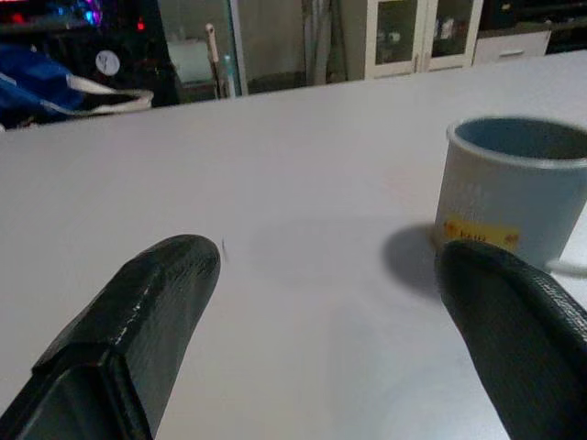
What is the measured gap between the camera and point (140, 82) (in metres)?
0.879

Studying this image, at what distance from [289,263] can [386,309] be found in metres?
0.071

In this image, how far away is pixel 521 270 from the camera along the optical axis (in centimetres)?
7.5

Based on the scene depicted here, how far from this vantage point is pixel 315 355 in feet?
0.601

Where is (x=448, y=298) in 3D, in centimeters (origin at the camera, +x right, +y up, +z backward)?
(4.0, -2.1, -9.9)

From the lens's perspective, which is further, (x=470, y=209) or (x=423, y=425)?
(x=470, y=209)

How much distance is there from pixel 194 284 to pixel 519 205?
189 mm

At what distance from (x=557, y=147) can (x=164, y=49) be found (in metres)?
0.972

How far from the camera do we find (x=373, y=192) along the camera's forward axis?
31.7 cm

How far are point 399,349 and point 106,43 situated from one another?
0.978m

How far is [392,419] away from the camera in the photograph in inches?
6.04

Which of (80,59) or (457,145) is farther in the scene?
(80,59)

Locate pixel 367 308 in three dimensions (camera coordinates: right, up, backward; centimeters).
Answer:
(3.9, -5.0, -20.9)

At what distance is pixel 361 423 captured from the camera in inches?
6.01

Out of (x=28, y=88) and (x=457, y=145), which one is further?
(x=28, y=88)

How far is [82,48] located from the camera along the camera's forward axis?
2.798ft

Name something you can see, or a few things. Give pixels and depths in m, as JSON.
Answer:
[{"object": "mug", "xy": [514, 188], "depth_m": 0.201}]

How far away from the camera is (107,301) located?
6.5cm
